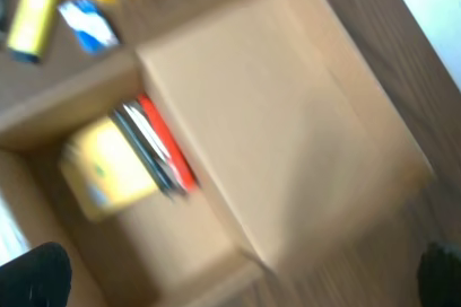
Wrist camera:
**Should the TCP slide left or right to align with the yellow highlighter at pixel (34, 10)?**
That's left.

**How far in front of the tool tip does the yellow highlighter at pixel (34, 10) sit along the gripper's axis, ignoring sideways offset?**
Roughly 31.1 cm.

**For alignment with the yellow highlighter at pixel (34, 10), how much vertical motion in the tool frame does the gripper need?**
Estimate: 3.5 cm up.

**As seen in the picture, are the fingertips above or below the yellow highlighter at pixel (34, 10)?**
The fingertips appear below the yellow highlighter at pixel (34, 10) in the picture.

